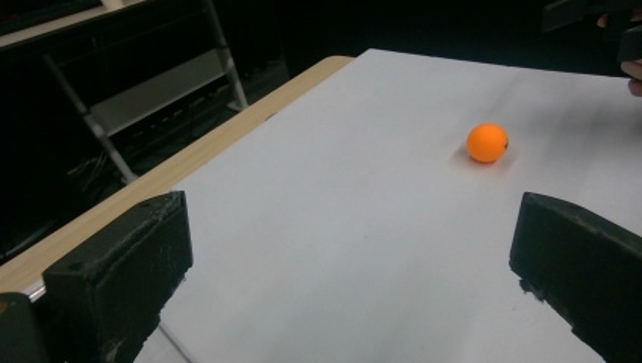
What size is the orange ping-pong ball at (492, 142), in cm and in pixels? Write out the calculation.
Physical size ≈ 3.9 cm
Opposite edges: (467, 142), (507, 142)
Apparent size = 507 - 467 = 40 px
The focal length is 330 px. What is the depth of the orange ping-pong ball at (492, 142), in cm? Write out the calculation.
Distance from the camera = focal length · physical size / apparent size = 330 · 3.9 / 40 = 32.2 cm
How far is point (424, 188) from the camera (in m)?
0.343
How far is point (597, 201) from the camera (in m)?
0.296
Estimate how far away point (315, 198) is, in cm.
35.7
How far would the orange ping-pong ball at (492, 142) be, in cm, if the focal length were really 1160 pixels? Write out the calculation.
Distance from the camera = focal length · physical size / apparent size = 1160 · 3.9 / 40 = 113.1 cm
